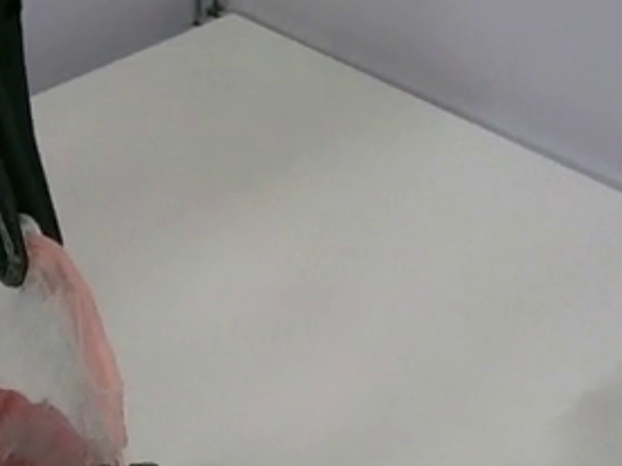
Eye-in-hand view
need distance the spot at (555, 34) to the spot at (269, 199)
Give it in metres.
0.272 m
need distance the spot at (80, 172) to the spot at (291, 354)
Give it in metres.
0.295 m
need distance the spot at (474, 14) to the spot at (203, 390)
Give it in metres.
0.455 m
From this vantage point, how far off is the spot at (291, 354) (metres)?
0.616 m
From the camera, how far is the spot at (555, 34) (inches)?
31.8 in
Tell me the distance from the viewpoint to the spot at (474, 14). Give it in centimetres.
85.7 cm
